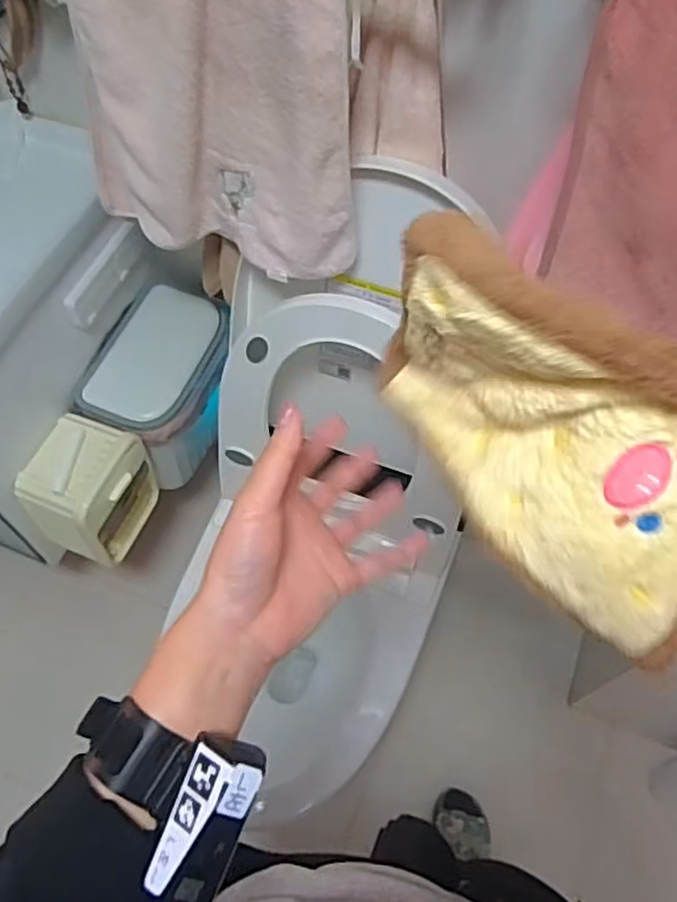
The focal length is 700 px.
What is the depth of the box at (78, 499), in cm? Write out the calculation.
Edges: (35, 453), (147, 521)
Physical size ~ 20.2 cm
Size in pixels = sqrt((147 - 35)**2 + (521 - 453)**2) = 131 px
Distance = focal length * physical size / size in pixels = 700 * 20.2 / 131 = 107.9 cm
